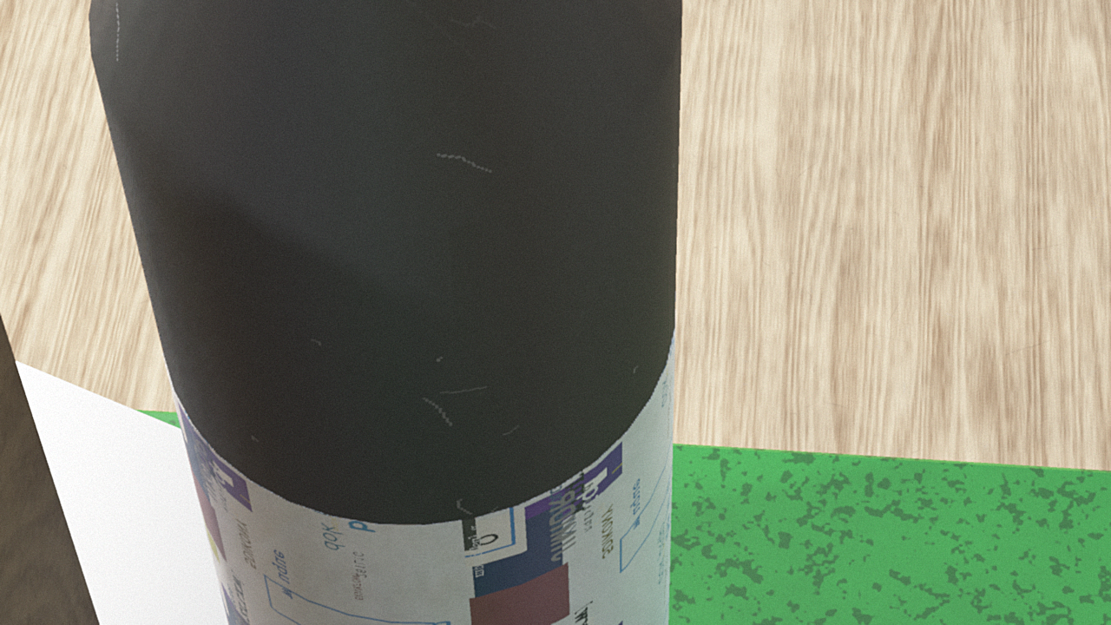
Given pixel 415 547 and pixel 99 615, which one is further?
pixel 99 615

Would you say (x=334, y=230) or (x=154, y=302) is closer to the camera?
(x=334, y=230)

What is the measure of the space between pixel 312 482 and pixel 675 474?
0.21 metres

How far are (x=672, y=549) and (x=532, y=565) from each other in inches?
6.39

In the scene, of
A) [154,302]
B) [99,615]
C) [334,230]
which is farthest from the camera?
[99,615]

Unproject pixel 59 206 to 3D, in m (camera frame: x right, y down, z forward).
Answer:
(-0.298, -0.064, 1.657)

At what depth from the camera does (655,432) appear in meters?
0.47

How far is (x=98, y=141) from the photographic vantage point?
5.530 ft

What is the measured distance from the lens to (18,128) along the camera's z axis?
5.553 feet

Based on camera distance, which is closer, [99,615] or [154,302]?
[154,302]

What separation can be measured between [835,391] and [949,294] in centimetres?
9.7

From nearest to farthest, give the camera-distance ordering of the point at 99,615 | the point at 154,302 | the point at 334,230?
the point at 334,230, the point at 154,302, the point at 99,615

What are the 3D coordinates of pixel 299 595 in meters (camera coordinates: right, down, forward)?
(-0.044, 0.049, 0.475)

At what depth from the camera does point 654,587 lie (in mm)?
515

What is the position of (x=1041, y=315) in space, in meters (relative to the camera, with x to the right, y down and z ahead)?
(0.281, 0.002, 1.595)

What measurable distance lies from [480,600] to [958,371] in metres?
1.13

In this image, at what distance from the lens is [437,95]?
37.4 centimetres

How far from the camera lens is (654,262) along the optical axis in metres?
0.43

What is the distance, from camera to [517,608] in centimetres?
47.4

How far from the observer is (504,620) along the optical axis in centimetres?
47.6

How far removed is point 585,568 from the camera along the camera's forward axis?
47.6 cm

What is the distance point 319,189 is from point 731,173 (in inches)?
50.77

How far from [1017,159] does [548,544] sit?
48.78 inches
